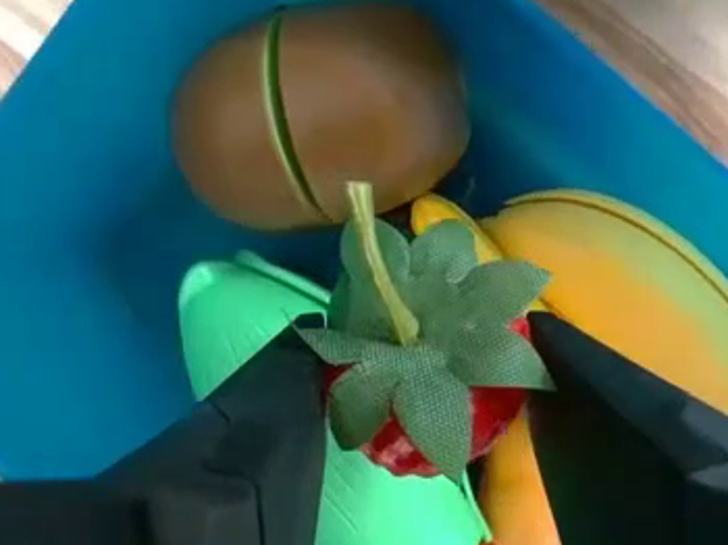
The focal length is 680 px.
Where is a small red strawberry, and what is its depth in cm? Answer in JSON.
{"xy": [425, 348], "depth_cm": 9.2}
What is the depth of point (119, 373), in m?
0.161
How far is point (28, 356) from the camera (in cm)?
14.5
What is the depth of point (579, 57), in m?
0.109
